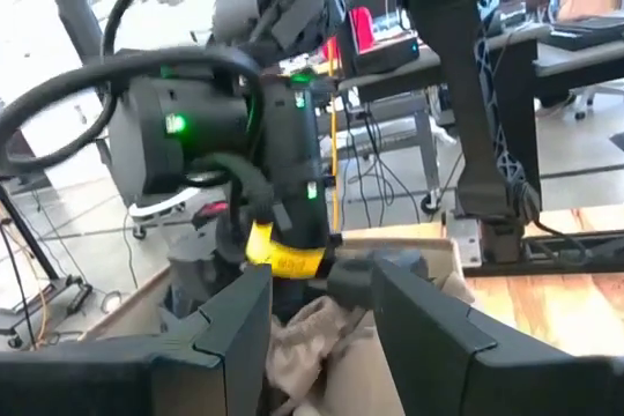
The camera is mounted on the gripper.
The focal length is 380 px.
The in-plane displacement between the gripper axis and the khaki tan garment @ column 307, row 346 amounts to 0.001 m to the left and 0.106 m down.
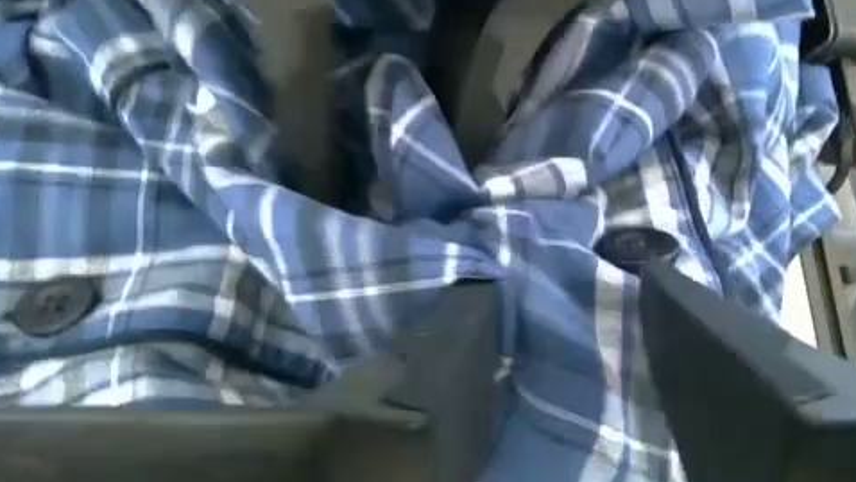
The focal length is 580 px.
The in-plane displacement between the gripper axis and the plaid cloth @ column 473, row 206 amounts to 0.017 m to the left and 0.015 m up.
